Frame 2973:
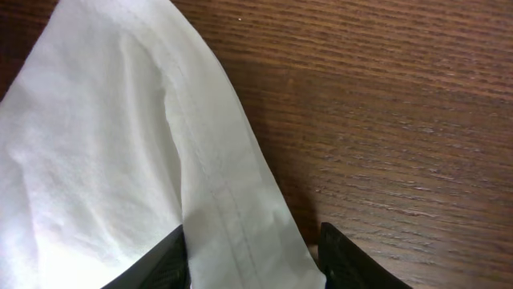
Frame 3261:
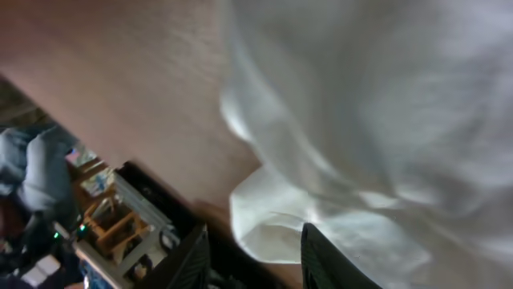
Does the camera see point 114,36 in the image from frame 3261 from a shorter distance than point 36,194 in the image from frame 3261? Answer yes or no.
yes
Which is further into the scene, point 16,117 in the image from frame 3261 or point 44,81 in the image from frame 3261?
point 16,117 in the image from frame 3261
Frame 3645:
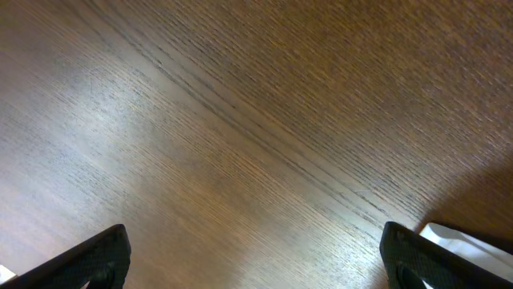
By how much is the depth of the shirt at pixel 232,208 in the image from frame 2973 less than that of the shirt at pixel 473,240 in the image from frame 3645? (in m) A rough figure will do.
0.06 m
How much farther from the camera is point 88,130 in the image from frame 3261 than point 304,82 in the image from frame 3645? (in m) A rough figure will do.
0.19 m
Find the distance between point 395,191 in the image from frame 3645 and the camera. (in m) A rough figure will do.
0.16 m
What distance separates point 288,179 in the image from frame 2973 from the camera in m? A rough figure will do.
0.10 m
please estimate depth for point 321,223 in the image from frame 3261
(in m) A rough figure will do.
0.13 m
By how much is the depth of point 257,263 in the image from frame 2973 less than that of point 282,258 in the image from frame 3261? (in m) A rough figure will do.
0.07 m
